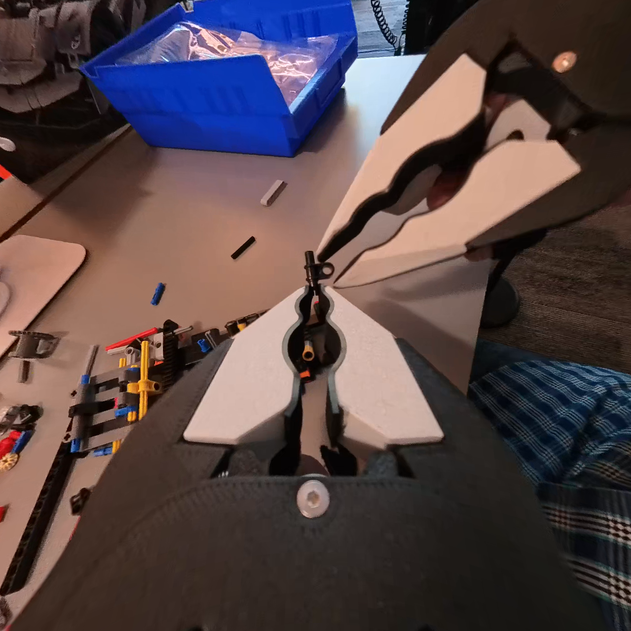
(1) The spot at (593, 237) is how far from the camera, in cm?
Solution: 102.8
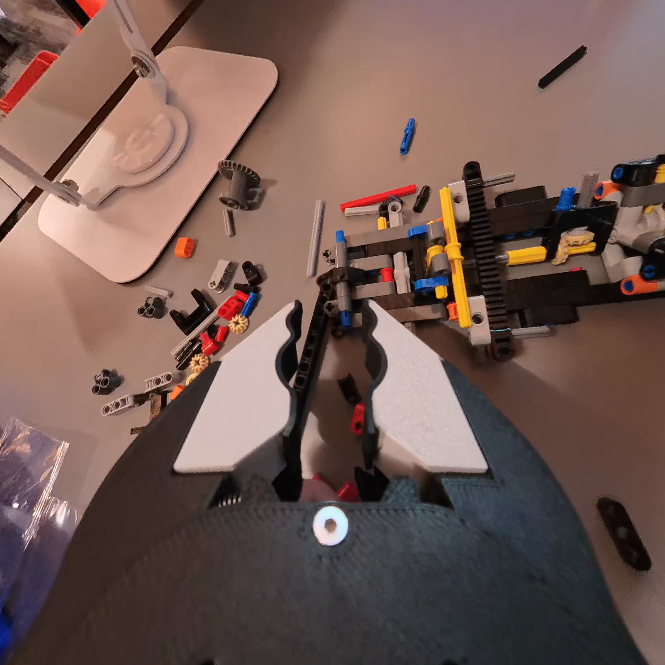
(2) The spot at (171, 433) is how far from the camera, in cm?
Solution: 6.9
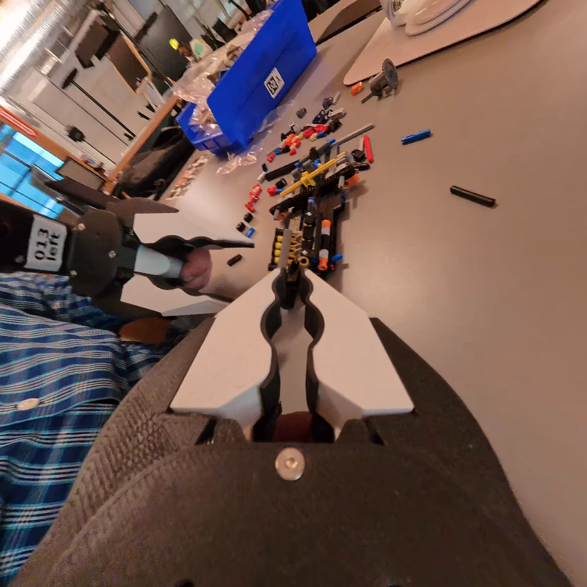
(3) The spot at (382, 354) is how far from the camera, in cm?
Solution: 7.9
